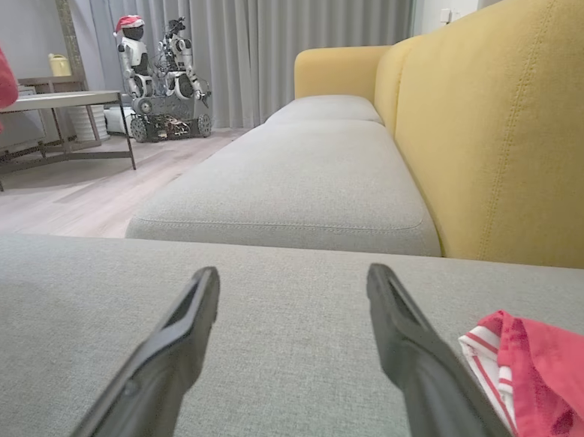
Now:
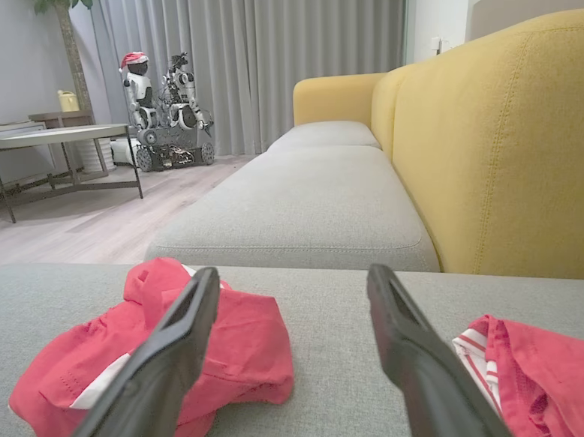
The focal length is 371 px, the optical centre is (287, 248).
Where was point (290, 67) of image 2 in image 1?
[293, 39]
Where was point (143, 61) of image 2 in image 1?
[139, 25]
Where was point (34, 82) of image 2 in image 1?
[24, 44]
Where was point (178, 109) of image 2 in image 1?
[174, 77]
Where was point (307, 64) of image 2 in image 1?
[310, 36]
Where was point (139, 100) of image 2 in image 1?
[134, 66]
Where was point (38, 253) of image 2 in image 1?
[25, 223]
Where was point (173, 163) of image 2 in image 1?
[169, 134]
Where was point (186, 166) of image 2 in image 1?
[182, 137]
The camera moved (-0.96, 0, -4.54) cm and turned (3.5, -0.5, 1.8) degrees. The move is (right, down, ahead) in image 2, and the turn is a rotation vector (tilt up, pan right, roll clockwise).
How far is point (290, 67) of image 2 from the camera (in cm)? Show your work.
Same point in image 1: (293, 39)
Lens distortion: small
With the camera's turn undone = (293, 39) rotated by (-3.5, 0.5, -1.8) degrees = (290, 68)
Parallax in y = 68 - 67 = 1 px, too small to triangulate
Estimated depth ≈ 355.2 cm
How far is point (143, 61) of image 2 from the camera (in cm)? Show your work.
Same point in image 1: (139, 25)
Lens distortion: small
With the camera's turn undone = (139, 25) rotated by (-3.5, 0.5, -1.8) degrees = (141, 60)
Parallax in x = 141 - 143 = -2 px, too small to triangulate
Estimated depth ≈ 347.9 cm
